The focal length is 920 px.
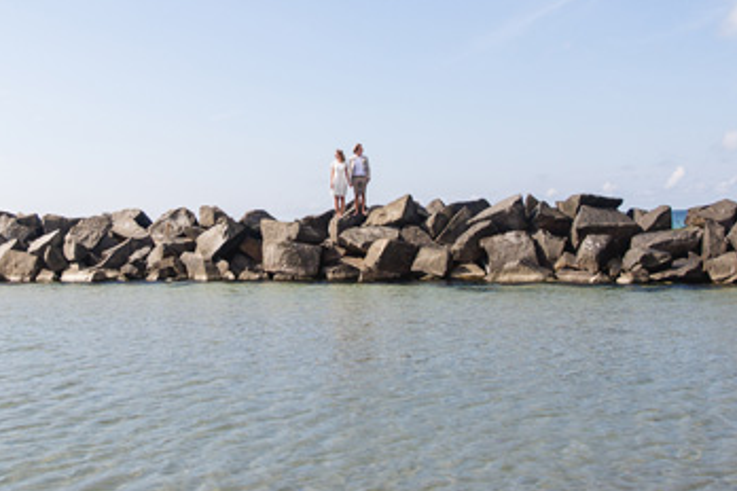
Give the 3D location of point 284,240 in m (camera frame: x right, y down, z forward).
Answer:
(-2.30, -0.15, 25.08)

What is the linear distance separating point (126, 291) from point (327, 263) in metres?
5.45

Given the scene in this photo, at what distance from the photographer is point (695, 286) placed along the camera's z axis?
21.4 metres

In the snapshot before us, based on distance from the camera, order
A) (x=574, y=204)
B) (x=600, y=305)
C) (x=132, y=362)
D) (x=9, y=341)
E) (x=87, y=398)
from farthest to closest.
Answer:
(x=574, y=204) > (x=600, y=305) > (x=9, y=341) > (x=132, y=362) > (x=87, y=398)

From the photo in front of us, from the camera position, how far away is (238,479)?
6160mm

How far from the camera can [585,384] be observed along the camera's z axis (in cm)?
952

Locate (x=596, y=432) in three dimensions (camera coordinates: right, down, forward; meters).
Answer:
(1.81, 1.49, 7.43)

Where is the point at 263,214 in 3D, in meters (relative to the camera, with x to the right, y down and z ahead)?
(-3.25, -0.95, 28.27)

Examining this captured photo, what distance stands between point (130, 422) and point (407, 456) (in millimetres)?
2549

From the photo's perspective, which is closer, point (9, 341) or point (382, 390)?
point (382, 390)

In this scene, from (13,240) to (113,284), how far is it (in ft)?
18.6

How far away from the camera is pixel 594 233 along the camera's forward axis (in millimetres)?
23349

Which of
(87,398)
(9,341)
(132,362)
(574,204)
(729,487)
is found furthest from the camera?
(574,204)

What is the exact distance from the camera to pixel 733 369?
10.5 metres

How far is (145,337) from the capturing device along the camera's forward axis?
537 inches

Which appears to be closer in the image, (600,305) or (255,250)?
(600,305)

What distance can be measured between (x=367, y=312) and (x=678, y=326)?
212 inches

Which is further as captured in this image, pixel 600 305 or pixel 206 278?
pixel 206 278

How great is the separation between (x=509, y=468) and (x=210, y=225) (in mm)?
22226

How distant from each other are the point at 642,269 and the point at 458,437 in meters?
16.0

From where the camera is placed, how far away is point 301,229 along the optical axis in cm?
2532

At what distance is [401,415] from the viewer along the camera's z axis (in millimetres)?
8074

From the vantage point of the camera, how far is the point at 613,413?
814 cm
